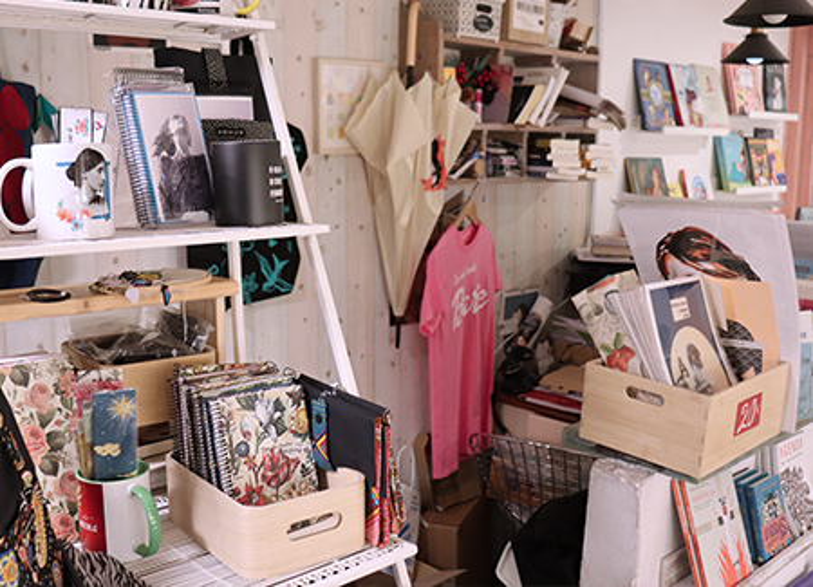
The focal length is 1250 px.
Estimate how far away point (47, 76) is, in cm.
247.8
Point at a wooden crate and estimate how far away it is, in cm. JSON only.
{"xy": [682, 418], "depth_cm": 219.1}
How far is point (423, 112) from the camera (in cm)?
302.0
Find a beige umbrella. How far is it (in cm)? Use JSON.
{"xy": [407, 167], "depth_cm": 302.2}
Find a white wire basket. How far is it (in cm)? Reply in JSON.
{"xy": [528, 472], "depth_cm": 279.6}
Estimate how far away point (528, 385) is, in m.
3.379
